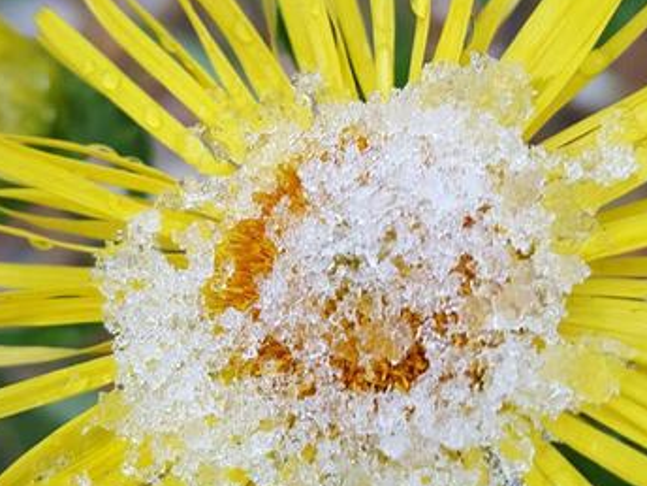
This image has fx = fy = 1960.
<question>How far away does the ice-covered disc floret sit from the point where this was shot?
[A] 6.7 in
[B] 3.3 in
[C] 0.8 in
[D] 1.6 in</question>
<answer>B</answer>
